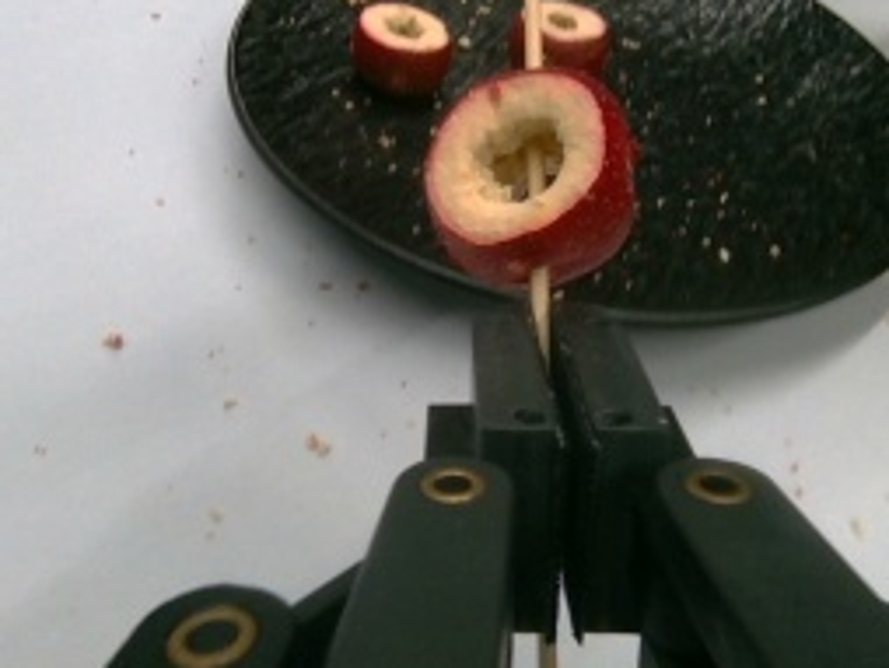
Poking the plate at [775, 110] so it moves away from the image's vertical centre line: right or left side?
left
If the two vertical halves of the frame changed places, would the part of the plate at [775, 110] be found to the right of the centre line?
no
